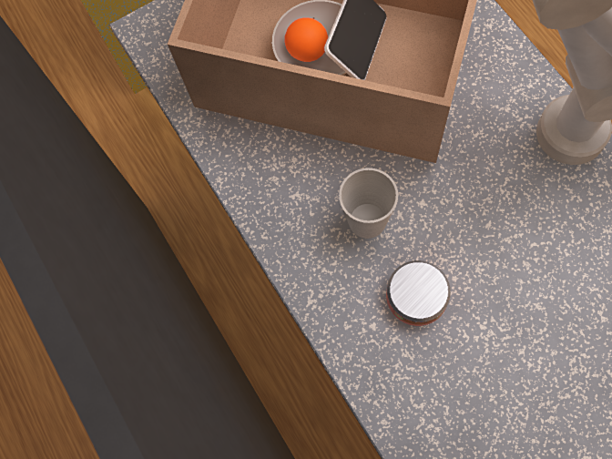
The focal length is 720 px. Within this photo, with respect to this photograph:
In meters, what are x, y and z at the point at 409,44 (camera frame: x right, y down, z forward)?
(0.162, -0.290, 1.123)

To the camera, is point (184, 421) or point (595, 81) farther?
point (595, 81)

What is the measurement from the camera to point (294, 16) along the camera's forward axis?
111.8cm

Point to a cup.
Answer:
[368, 201]

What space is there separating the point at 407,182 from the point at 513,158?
6.31 inches

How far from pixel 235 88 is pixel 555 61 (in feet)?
3.764

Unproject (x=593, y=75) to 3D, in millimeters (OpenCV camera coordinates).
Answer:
(336, -181, 836)

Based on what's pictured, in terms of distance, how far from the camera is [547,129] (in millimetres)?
1025

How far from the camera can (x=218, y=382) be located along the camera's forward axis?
967 mm

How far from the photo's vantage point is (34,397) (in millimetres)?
1657

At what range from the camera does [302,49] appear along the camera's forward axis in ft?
3.514

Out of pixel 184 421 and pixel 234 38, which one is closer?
pixel 184 421

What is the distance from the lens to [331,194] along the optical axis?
105.2cm

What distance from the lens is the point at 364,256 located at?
1.017m

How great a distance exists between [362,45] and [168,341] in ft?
1.798

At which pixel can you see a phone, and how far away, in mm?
(355, 36), 1053 mm

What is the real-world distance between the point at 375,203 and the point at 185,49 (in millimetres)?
337

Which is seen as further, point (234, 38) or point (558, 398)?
point (234, 38)

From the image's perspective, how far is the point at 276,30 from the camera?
1098mm

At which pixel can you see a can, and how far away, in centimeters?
[418,292], 95.9 centimeters
